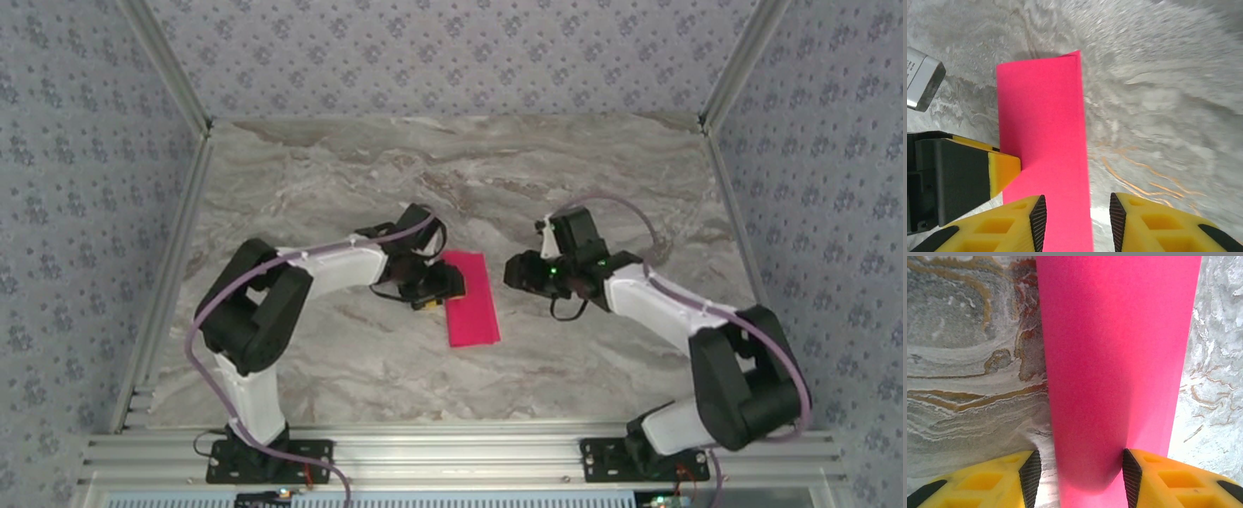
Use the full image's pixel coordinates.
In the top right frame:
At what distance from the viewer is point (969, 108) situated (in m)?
0.270

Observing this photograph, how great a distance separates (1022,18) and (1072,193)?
0.593ft

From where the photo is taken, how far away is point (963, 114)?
0.913 ft

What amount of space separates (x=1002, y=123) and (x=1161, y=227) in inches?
6.77

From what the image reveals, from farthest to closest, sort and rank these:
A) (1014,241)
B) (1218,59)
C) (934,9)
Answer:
(934,9), (1218,59), (1014,241)

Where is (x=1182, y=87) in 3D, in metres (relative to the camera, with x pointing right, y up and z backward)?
(0.068, 0.025, -0.131)

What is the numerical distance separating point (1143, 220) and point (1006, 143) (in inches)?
6.33

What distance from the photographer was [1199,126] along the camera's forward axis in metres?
0.126

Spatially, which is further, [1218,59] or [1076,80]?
[1076,80]

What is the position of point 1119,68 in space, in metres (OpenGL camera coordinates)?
(0.033, 0.043, -0.154)

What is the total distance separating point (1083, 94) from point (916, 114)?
0.355 metres

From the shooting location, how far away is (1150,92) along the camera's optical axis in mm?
142

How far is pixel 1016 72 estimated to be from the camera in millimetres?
195

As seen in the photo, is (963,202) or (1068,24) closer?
(963,202)

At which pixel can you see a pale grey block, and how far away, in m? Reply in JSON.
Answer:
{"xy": [923, 78], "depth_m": 0.152}

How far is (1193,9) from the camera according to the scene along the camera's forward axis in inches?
4.97

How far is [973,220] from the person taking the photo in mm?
68

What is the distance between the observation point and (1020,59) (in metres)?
0.213
